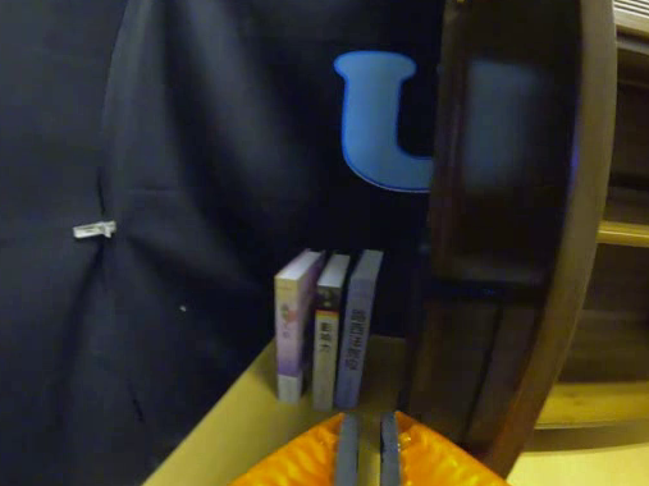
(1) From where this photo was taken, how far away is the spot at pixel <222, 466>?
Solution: 443 millimeters
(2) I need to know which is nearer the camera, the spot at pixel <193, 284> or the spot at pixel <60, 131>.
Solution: The spot at pixel <60, 131>
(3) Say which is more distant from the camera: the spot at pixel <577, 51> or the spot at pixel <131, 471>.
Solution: The spot at pixel <131, 471>
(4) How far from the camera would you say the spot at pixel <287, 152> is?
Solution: 798 millimeters
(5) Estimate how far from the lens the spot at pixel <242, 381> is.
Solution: 658 millimeters
